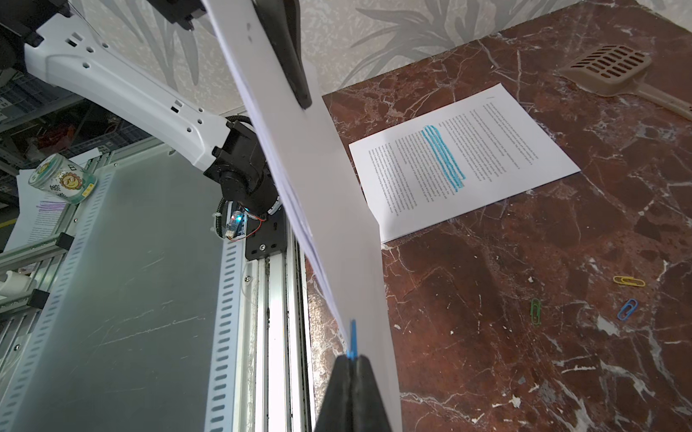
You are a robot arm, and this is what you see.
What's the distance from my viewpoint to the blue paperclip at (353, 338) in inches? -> 4.1
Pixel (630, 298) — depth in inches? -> 12.2
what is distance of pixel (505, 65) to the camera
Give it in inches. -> 21.1
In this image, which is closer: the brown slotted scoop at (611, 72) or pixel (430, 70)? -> brown slotted scoop at (611, 72)
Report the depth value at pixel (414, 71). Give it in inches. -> 23.7
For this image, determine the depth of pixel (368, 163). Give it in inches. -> 20.0
